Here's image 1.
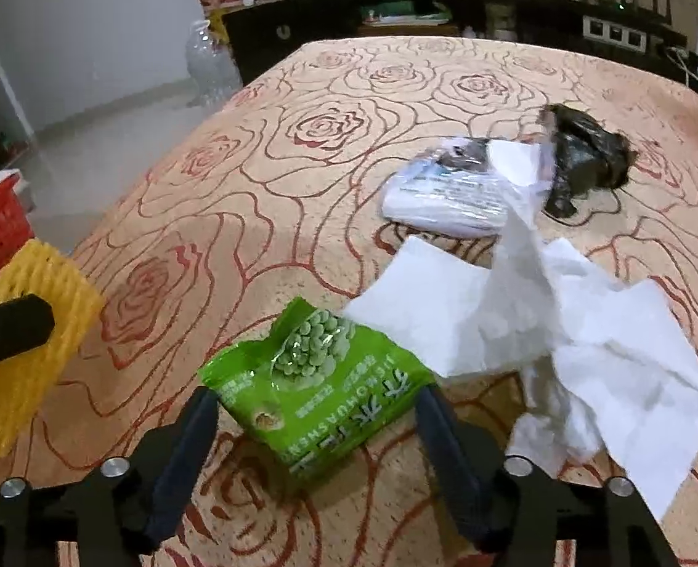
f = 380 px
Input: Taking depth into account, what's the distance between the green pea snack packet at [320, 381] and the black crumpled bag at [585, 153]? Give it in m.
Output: 0.178
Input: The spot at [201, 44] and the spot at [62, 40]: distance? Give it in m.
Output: 1.439
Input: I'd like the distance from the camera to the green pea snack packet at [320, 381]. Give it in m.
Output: 0.112
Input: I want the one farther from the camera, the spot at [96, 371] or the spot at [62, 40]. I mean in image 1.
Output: spot at [62, 40]
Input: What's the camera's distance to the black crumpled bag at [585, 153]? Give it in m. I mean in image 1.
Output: 0.168
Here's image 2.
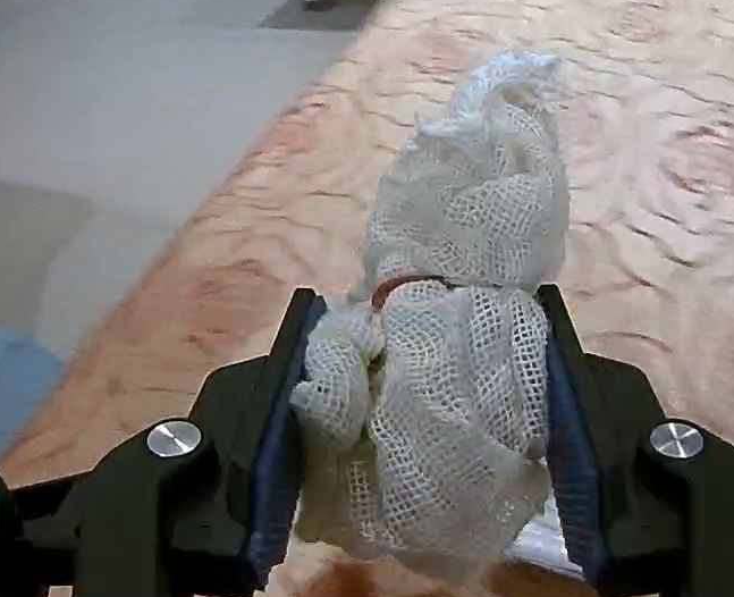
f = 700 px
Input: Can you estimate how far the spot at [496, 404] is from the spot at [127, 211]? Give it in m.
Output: 1.106
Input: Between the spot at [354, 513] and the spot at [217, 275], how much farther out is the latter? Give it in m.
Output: 0.250
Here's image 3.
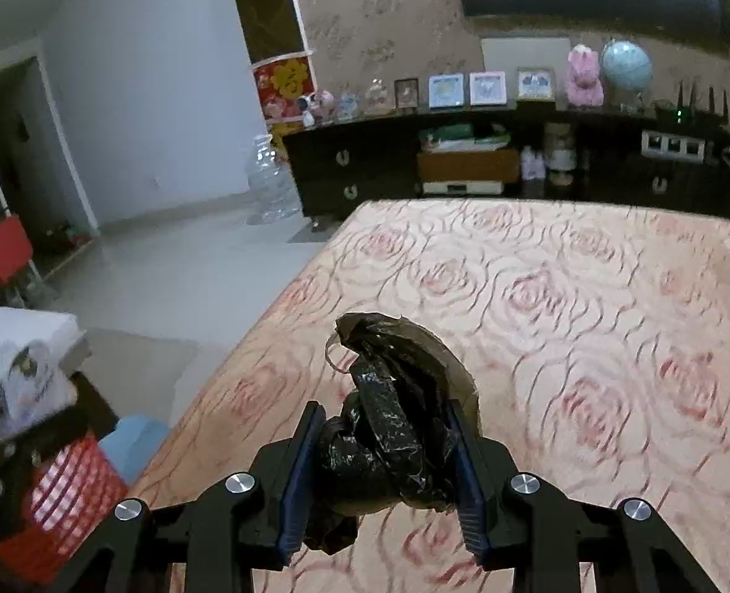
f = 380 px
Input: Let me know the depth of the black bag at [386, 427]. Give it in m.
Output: 0.094
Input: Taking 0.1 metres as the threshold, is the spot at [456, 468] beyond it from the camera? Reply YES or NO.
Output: NO
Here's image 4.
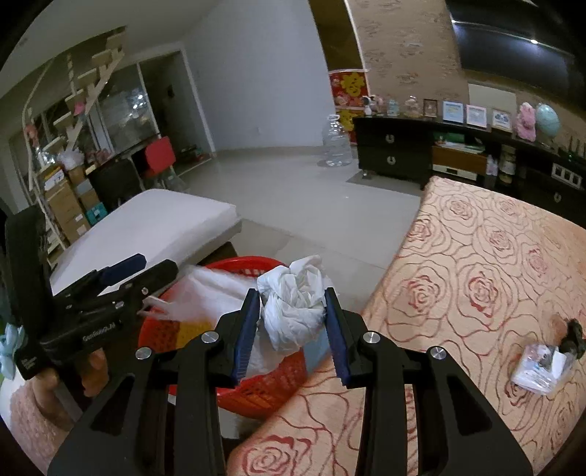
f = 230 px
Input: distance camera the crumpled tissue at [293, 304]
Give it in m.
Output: 0.107
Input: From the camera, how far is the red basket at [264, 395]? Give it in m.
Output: 0.188
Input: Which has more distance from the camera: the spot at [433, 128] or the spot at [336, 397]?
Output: spot at [433, 128]
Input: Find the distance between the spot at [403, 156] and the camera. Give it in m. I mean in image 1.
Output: 0.239
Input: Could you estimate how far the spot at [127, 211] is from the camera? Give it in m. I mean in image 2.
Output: 1.122
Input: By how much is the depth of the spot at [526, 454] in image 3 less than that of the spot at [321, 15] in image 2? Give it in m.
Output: 1.306
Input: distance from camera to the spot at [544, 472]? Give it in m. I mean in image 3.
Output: 0.196
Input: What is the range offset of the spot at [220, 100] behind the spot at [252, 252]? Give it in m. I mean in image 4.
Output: 1.485
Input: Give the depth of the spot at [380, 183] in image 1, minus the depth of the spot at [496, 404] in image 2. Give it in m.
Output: 0.109
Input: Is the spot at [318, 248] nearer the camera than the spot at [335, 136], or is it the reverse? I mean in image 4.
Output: spot at [318, 248]
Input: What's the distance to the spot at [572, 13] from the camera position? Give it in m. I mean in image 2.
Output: 0.499
